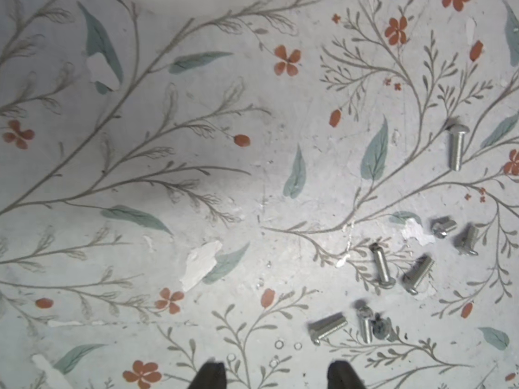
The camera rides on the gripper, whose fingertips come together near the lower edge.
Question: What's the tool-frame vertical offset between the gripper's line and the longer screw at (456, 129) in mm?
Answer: 46 millimeters up relative to the gripper axis.

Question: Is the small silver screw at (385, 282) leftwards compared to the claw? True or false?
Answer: False.

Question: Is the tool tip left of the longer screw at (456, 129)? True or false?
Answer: True.

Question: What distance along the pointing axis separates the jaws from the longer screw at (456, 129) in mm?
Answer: The longer screw at (456, 129) is 100 millimeters ahead.

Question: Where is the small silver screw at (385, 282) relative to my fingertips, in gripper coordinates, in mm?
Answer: Move 58 millimeters right, 30 millimeters down and 78 millimeters forward.

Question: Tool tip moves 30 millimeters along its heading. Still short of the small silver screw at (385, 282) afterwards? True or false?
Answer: True.

